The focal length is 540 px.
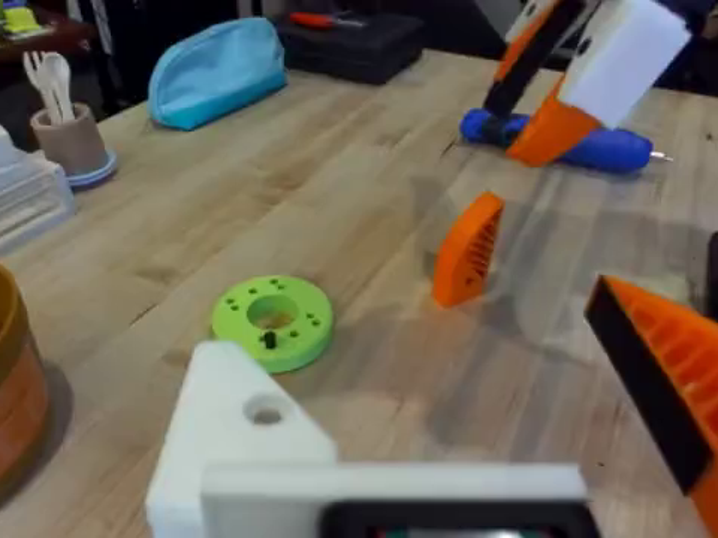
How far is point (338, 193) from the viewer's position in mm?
568

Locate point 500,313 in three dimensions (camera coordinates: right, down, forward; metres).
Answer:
(0.110, 0.035, 0.432)

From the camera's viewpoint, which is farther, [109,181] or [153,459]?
[109,181]

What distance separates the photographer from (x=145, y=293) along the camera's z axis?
43.5cm

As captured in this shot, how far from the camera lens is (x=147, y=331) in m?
0.40

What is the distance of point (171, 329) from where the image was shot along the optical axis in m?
0.41

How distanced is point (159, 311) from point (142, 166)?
250 mm

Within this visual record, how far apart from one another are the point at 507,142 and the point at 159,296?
0.43 metres

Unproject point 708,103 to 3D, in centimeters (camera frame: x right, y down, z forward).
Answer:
(48.6, -23.0, 78.5)

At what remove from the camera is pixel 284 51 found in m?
0.84

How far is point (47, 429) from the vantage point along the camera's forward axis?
12.53 inches

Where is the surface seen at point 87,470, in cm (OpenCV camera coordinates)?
(-16.0, 11.9, 31.3)

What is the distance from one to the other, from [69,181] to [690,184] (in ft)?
2.14

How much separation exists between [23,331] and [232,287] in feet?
0.59

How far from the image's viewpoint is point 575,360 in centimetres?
39.4

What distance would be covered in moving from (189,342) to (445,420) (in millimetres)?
190

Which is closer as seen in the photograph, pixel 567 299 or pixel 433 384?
pixel 433 384

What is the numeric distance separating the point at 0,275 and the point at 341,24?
676 mm

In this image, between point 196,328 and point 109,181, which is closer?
point 196,328

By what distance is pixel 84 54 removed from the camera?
110.15 inches

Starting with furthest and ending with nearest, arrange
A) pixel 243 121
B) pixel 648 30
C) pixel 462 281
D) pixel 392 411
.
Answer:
pixel 243 121
pixel 462 281
pixel 392 411
pixel 648 30

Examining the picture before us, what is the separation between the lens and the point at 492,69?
87.5 centimetres

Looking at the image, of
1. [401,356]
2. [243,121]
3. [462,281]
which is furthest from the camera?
[243,121]
